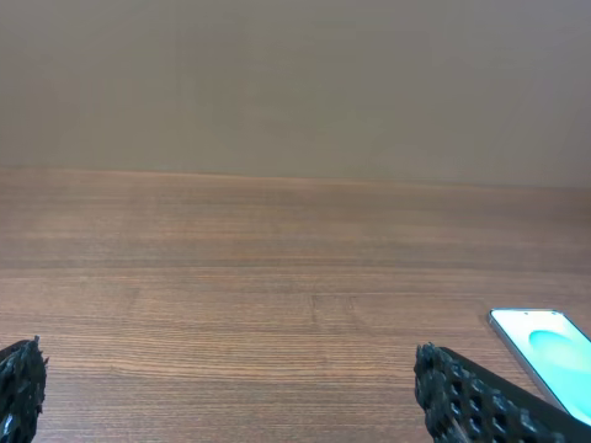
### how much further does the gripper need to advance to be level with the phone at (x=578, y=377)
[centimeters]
It's 15.5 cm.

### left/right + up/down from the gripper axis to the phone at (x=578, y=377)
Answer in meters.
Aligning the claw with the phone at (x=578, y=377) in the gripper frame takes 0.268 m to the right and 0.173 m down.

